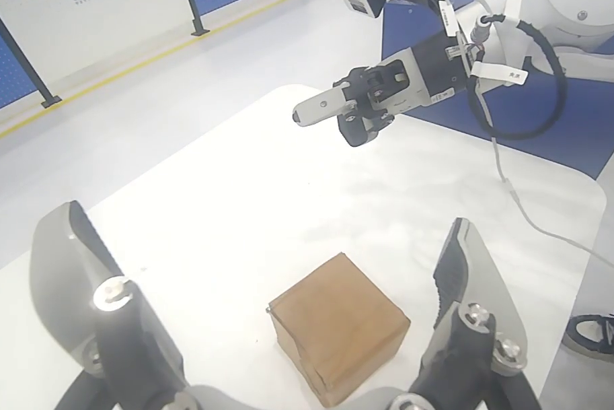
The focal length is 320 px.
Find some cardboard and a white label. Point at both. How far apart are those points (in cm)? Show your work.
Cardboard: at (339, 326), depth ≈ 24.7 cm
White label: at (497, 73), depth ≈ 24.8 cm
Difference across the image ≈ 23.5 cm
Depth difference = 24.8 - 24.7 = 0.1 cm
Distance = √(difference across the image² + depth difference²) = √(23.5² + 0.1²) = 23.5 cm
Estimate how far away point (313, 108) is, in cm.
28.4
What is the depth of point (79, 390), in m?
0.078
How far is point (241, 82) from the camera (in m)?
2.320
